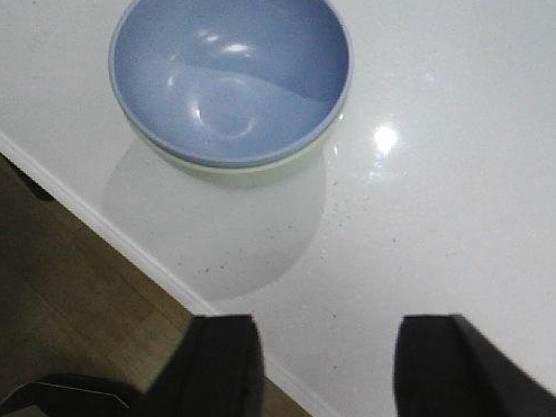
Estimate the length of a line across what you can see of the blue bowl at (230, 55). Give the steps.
True span ≈ 13.3 cm
Edge pixels: (109, 65), (351, 65)
Apparent span = 351 - 109 = 242 px
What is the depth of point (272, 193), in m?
0.35
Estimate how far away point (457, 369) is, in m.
0.09
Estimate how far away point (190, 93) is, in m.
0.35
